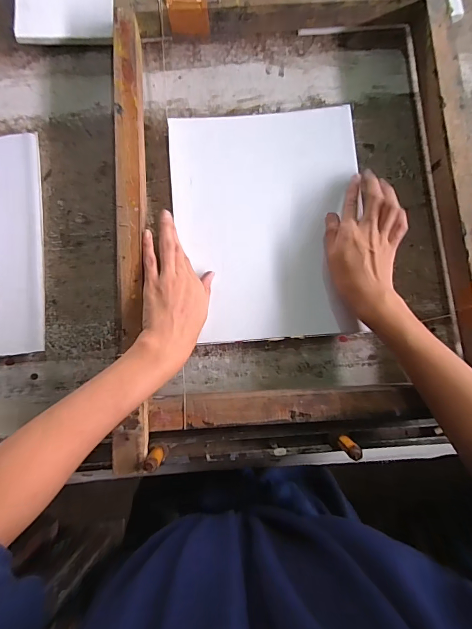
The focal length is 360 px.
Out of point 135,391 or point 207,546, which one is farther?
point 135,391

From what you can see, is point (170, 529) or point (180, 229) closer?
point (170, 529)

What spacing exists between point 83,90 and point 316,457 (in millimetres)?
532

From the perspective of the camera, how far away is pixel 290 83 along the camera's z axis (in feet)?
1.48

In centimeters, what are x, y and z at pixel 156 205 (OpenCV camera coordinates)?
(-9.9, -13.6, 42.9)

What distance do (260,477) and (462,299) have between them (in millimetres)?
310

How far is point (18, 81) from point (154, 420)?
46.2cm

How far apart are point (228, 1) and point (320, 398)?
46.8 centimetres

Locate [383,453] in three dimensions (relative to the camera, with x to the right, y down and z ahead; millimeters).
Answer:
(159, 149, 426)

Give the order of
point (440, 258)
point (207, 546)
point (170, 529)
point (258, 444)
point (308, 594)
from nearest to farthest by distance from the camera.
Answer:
point (308, 594) → point (207, 546) → point (170, 529) → point (258, 444) → point (440, 258)

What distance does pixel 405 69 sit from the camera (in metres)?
0.46

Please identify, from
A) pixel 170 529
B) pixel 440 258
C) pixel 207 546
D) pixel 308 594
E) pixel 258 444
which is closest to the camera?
pixel 308 594

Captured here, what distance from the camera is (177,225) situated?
42.0 cm

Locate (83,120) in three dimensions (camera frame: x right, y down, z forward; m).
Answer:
(-0.197, -0.250, 0.431)

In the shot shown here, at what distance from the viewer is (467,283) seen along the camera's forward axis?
40.2 centimetres

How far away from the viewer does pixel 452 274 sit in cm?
41.9

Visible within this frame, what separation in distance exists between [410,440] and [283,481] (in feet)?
0.54

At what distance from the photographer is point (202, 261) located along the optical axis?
0.42 meters

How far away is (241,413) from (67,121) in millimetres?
413

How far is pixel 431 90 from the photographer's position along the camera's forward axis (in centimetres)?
42.1

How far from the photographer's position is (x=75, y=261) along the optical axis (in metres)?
0.42

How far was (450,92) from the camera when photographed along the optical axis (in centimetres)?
40.6
